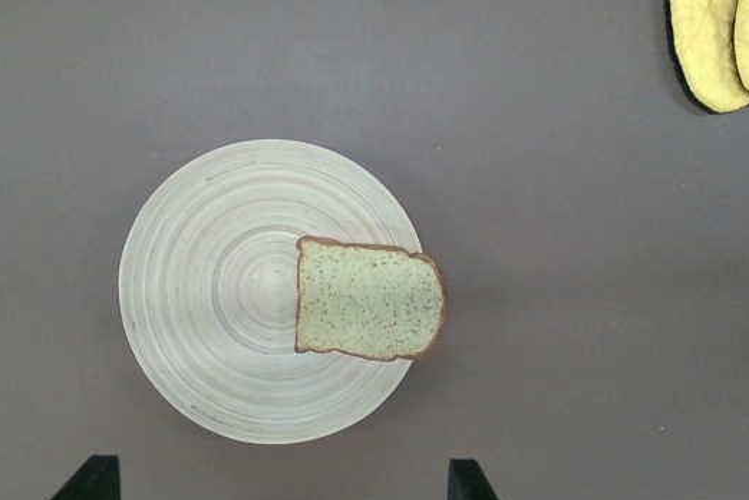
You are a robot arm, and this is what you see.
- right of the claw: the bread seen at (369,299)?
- Yes
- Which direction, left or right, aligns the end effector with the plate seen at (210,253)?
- Left
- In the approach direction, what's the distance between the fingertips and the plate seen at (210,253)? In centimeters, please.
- 39.5cm
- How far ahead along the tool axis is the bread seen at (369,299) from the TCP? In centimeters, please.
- 36.4cm
